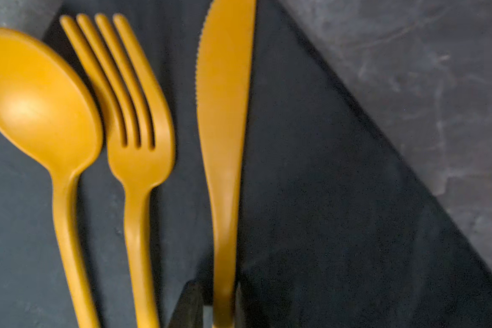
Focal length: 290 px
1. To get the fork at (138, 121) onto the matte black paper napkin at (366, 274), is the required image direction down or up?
down
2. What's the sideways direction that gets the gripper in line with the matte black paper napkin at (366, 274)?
right
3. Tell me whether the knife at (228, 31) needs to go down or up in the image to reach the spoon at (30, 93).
down
